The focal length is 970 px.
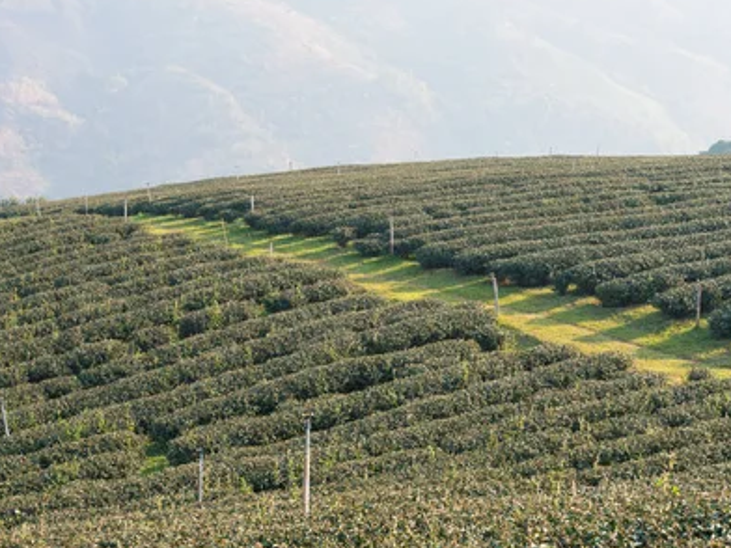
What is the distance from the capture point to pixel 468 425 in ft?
71.8

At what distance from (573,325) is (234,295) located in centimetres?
1149

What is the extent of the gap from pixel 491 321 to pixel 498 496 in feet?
38.5

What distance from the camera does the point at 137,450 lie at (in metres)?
24.0

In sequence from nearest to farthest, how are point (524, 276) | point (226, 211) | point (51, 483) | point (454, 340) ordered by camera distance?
point (51, 483) → point (454, 340) → point (524, 276) → point (226, 211)

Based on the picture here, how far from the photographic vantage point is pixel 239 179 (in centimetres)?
6976

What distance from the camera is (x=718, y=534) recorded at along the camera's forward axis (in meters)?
12.0

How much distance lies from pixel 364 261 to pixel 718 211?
14.1 m

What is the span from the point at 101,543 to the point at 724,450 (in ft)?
37.3

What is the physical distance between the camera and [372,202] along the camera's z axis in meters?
46.6

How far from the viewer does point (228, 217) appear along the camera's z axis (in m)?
48.6

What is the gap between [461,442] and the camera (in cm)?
2093

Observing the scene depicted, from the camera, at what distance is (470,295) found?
107ft

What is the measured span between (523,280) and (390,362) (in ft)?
28.8

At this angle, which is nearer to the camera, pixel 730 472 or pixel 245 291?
pixel 730 472

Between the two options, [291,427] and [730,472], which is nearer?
[730,472]

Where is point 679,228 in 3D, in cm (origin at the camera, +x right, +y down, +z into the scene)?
(1158, -168, 3532)

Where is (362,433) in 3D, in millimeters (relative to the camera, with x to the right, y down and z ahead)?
(-60, 3662, 22373)

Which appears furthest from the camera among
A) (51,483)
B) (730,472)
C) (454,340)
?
(454,340)

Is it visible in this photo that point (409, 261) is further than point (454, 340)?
Yes

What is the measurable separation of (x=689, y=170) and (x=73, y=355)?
107 ft

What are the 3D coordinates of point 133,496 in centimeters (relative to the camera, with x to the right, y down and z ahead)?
(-502, 482, 2130)

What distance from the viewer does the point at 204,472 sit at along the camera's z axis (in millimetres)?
21434
